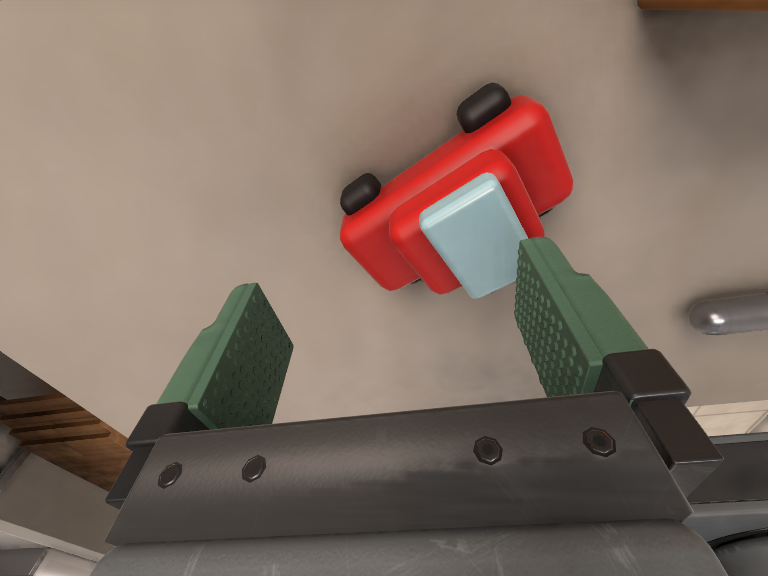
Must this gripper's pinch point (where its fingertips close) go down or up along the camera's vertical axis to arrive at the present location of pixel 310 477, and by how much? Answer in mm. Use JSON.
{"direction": "down", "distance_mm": 29}

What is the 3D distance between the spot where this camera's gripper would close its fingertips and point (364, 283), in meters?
0.119

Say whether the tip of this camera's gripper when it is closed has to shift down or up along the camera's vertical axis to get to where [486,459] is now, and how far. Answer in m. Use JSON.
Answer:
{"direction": "down", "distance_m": 0.024}

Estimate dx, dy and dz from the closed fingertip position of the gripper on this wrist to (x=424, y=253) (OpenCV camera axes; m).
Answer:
(0.016, -0.021, 0.024)

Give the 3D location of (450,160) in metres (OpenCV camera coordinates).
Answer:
(0.032, -0.060, 0.158)

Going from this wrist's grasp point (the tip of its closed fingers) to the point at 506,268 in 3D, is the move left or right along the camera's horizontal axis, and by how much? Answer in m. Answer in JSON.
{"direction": "right", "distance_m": 0.052}

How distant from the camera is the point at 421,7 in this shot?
147 millimetres

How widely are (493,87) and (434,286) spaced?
96mm

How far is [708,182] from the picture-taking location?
0.645ft

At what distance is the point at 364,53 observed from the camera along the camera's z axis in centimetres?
15.8

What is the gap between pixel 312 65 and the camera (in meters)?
0.161

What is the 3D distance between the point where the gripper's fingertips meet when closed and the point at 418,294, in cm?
12.6

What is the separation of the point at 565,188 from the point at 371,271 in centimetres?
10.9

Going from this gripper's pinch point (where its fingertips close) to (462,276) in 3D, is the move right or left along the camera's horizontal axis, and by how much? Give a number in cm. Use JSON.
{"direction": "right", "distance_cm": 3.3}

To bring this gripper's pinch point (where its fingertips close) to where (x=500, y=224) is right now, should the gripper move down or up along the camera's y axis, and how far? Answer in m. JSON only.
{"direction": "up", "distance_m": 0.030}

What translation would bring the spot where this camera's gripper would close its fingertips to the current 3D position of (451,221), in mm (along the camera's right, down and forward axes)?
(24, -31, 2)

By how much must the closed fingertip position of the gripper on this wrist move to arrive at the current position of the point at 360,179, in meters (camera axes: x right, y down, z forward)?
(-0.016, -0.065, 0.054)

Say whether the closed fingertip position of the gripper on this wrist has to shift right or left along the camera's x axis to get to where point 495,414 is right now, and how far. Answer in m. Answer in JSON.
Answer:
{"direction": "right", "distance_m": 0.018}

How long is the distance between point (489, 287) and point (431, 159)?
2.80 inches

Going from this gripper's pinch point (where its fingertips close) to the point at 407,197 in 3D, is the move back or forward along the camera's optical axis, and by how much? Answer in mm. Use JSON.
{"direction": "forward", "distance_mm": 36}
